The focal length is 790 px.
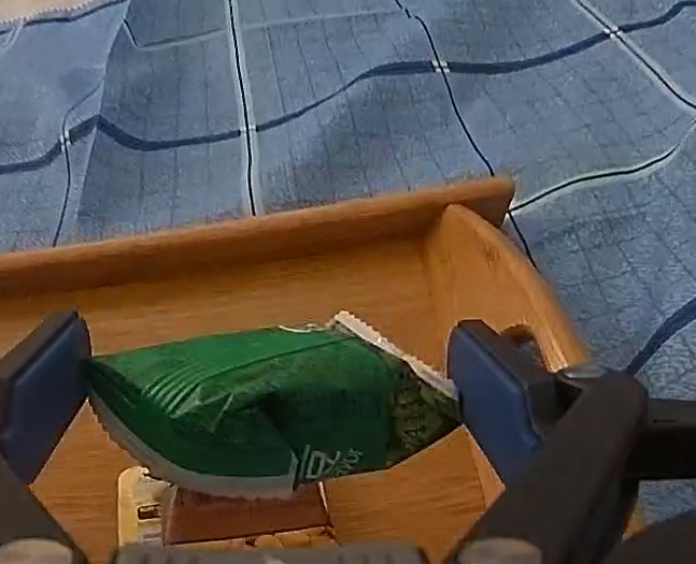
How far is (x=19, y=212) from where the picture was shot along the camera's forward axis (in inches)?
14.91

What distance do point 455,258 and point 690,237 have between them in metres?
0.091

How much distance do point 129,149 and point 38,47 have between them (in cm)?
17.9

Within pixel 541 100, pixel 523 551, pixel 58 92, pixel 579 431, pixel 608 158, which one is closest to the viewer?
pixel 523 551

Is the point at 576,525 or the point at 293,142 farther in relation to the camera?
the point at 293,142

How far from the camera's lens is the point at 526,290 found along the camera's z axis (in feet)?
0.855

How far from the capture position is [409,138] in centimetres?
37.9

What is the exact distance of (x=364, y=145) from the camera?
0.374m

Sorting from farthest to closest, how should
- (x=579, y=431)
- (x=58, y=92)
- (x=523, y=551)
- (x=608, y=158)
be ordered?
(x=58, y=92), (x=608, y=158), (x=579, y=431), (x=523, y=551)

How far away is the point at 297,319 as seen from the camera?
0.302 m

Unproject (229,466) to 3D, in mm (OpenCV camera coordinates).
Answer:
(-19, 31, 128)

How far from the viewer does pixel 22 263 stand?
1.041 feet

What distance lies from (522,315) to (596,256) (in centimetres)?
7.0

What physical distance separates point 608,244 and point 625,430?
245 millimetres

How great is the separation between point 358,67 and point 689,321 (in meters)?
0.238

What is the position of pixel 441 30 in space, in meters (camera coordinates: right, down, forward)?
(0.053, -0.135, 0.422)

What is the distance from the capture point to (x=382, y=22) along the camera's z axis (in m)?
0.469

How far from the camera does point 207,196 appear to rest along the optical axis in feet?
1.192

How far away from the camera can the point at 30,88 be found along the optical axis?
44.6cm

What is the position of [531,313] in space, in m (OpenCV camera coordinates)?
(0.059, 0.011, 0.255)

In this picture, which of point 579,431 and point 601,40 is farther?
point 601,40

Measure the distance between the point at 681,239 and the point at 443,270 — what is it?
93mm

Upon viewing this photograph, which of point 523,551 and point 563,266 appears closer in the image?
point 523,551
